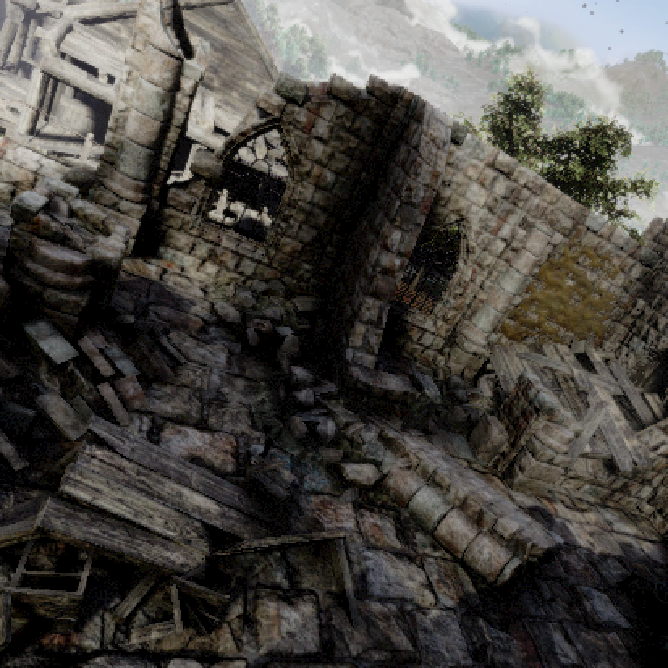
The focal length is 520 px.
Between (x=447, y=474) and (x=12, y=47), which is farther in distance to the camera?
(x=12, y=47)

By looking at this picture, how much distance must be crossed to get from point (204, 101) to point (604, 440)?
16799 mm

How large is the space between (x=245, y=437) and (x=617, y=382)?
1197 cm

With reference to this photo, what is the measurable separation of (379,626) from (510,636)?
7.64 feet

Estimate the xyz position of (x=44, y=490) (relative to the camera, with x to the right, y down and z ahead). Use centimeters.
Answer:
(-333, 185, 619)

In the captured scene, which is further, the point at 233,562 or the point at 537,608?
the point at 537,608

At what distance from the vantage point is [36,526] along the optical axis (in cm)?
483

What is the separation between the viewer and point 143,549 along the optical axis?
5.43m

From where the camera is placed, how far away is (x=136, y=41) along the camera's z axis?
11232 millimetres

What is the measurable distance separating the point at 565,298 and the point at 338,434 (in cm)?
1003

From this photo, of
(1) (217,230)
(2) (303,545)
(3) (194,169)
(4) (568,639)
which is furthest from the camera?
(1) (217,230)

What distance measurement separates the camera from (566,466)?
1103 centimetres

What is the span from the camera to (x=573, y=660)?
7.29 meters

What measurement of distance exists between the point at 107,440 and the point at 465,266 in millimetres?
11436

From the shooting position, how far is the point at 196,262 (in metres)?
13.7

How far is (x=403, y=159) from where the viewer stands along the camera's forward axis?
37.8 ft

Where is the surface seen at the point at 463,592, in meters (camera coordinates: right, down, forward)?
(2.03, 4.07, 7.61)

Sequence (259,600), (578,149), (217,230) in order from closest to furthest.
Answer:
1. (259,600)
2. (217,230)
3. (578,149)

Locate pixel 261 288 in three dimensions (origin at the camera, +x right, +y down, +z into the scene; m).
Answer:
(-1.77, -1.07, 13.41)

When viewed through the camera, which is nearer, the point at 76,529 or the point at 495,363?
the point at 76,529

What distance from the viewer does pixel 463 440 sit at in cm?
1194

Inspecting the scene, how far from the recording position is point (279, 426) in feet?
30.3

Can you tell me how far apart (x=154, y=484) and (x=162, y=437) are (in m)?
1.88
